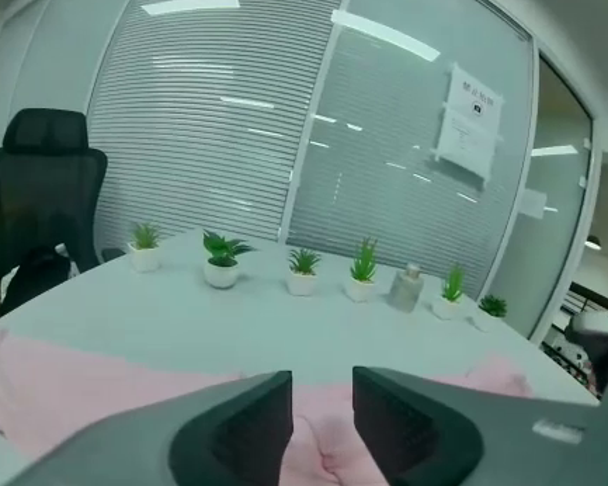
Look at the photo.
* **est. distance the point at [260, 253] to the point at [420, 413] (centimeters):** 57.9
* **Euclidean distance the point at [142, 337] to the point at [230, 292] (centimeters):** 16.6
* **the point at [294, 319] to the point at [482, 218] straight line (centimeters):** 106.3
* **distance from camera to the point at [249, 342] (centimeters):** 24.4
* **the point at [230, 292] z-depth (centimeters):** 35.3
